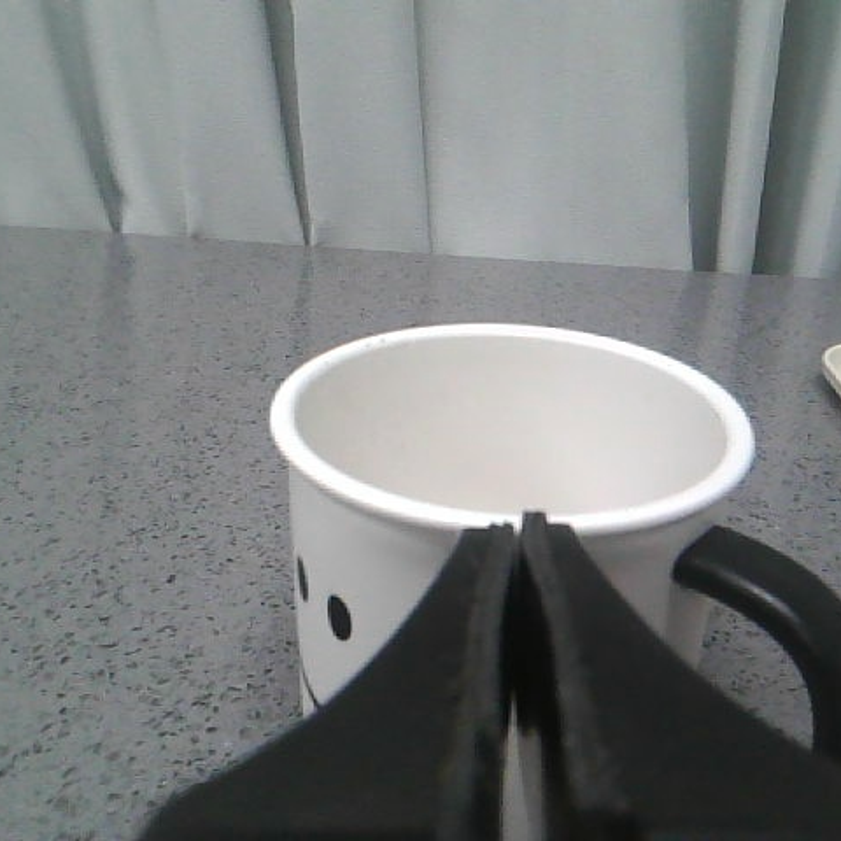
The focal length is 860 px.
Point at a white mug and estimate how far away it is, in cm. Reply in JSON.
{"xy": [417, 437], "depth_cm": 21.3}
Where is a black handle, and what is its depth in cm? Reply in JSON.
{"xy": [729, 568], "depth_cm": 14.6}
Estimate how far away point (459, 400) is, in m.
0.216
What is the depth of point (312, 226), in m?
0.617
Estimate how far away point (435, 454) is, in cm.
21.6
